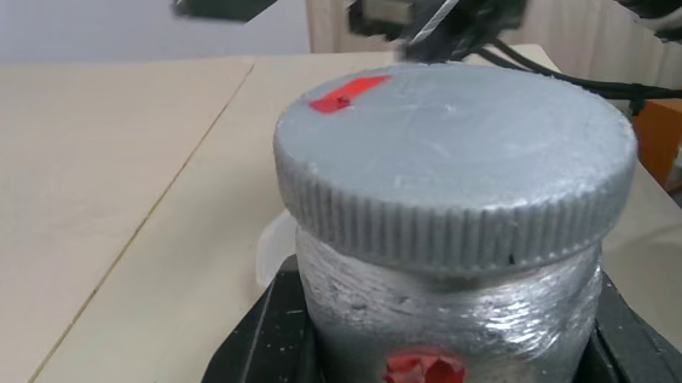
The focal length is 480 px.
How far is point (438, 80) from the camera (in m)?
0.07
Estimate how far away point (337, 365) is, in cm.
6.8
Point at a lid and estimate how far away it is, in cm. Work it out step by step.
Location: (456, 169)
Endpoints: (277, 169), (633, 169)
Size in the image = 633 − 277 = 356 px
Physical size ≈ 4.3 cm
Depth = focal length × physical size / size in the image = 480 × 4.3 / 356 = 5.8 cm
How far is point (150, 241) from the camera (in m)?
0.29
